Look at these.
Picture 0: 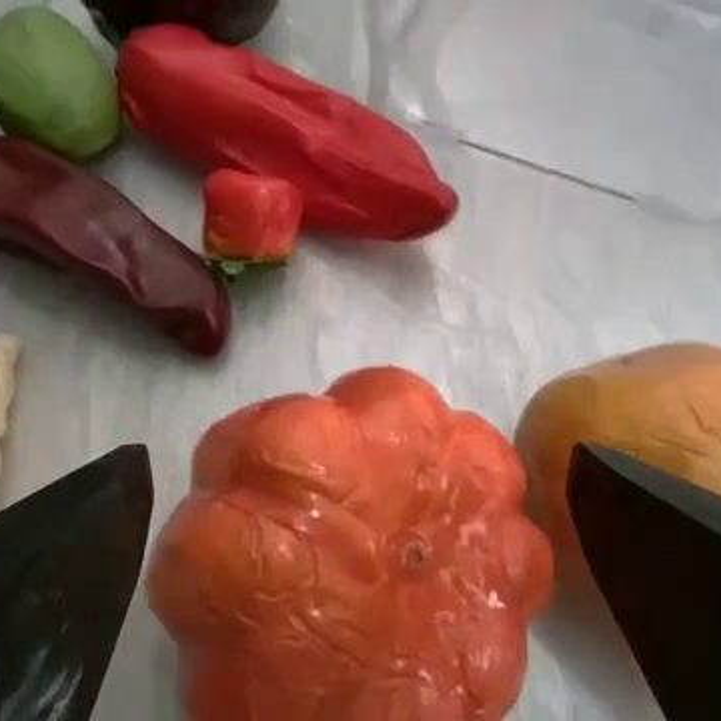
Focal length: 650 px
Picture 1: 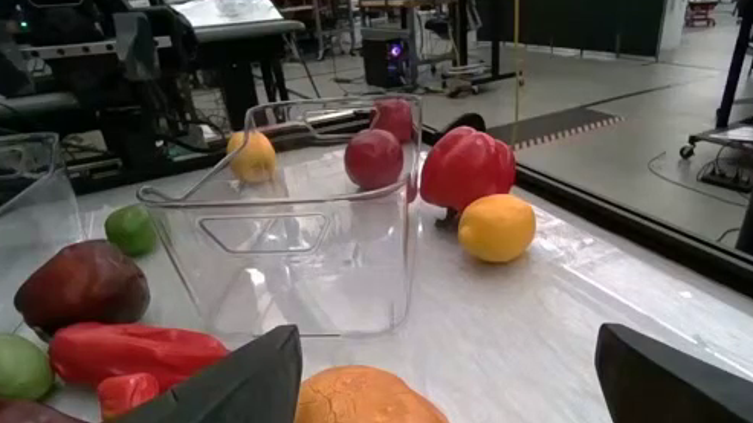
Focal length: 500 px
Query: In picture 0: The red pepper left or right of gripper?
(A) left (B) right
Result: (A) left
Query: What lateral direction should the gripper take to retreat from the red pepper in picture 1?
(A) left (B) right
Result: (B) right
